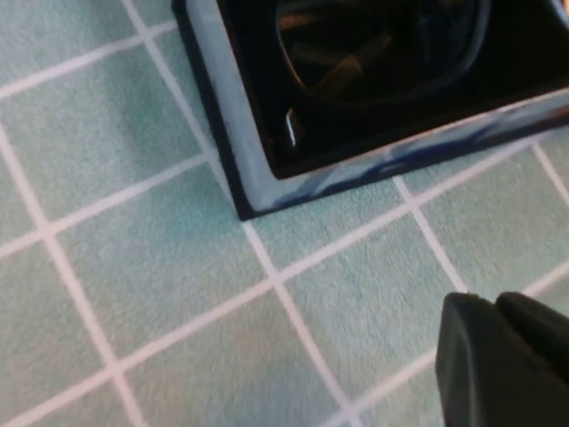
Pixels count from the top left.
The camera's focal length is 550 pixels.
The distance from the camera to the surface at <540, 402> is 3 inches.
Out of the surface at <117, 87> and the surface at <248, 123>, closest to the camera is the surface at <248, 123>.
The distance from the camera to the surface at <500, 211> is 7 inches.
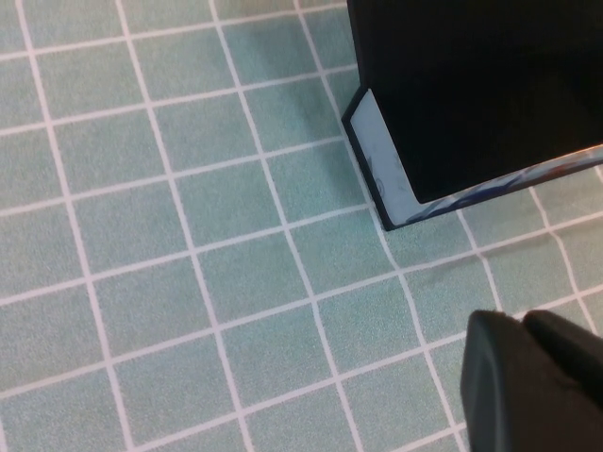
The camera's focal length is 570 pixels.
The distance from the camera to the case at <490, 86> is 12 inches.
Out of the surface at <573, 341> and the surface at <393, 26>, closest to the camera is the surface at <573, 341>.
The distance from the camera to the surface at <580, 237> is 13 inches.
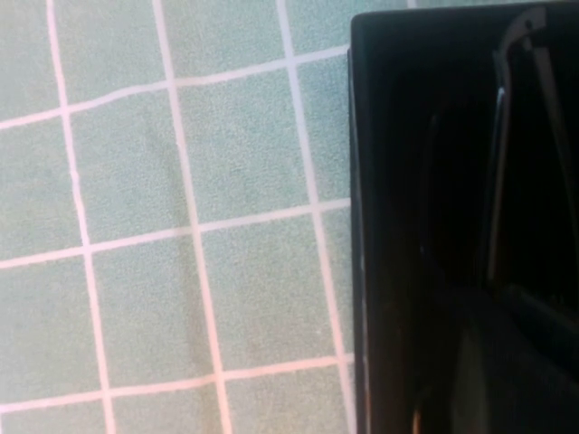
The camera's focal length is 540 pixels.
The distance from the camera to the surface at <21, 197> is 7 inches.
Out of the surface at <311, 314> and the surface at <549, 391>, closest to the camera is the surface at <549, 391>.
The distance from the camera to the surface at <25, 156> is 7 inches.
